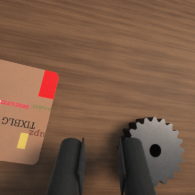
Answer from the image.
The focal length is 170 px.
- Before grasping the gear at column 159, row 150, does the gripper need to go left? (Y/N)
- N
